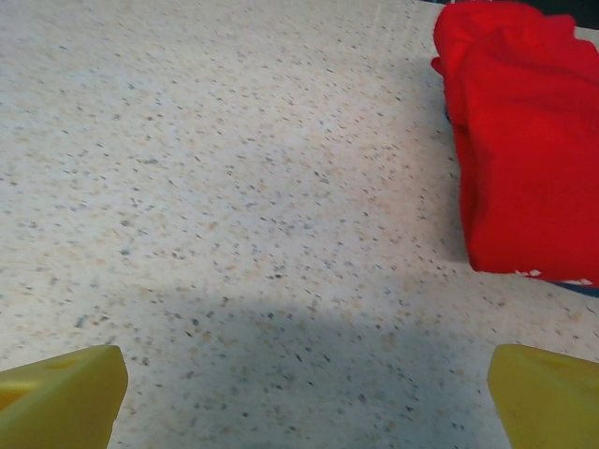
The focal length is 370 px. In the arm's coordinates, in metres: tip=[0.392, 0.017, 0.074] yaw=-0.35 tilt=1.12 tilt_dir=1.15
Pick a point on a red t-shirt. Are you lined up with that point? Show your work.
Red t-shirt: pixel (524, 149)
Where the gripper would land, going straight down: (285, 413)
Offset right in the picture ≈ 0.091 m
Offset up in the picture ≈ 0.087 m
Picture right, in the arm's axes = (cos(yaw), sin(yaw)) = (cos(-0.35), sin(-0.35)) = (0.939, -0.343)
Picture up, in the arm's axes = (-sin(yaw), cos(yaw)) = (0.343, 0.939)
Move = offset right * picture right + offset up * picture up = 0.091 * (0.939, -0.343) + 0.087 * (0.343, 0.939) = (0.115, 0.050) m
Goal = tip + move = (0.392, 0.017) + (0.115, 0.050) = (0.507, 0.067) m
Distance to move = sqrt(0.115^2 + 0.050^2) = 0.125 m
Lined up (within 0.02 m)? 0.125 >= 0.02, so no
